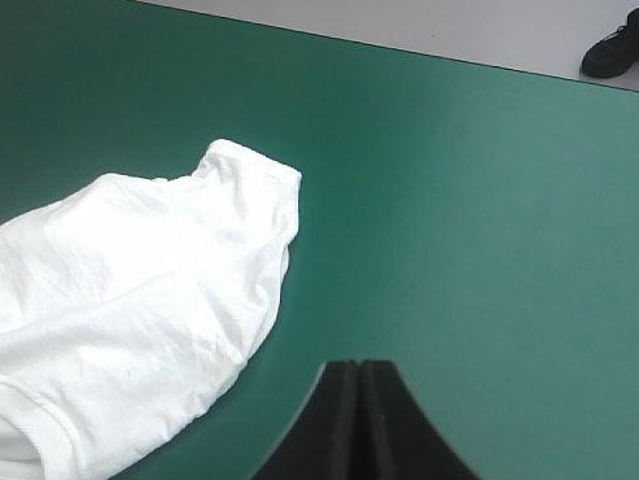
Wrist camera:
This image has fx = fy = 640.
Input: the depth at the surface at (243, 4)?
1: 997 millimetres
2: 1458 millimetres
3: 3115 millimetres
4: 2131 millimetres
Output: 4
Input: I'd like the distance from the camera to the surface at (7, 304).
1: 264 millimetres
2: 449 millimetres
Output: 2
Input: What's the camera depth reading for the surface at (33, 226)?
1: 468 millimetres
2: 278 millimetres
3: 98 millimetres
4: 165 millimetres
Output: 1
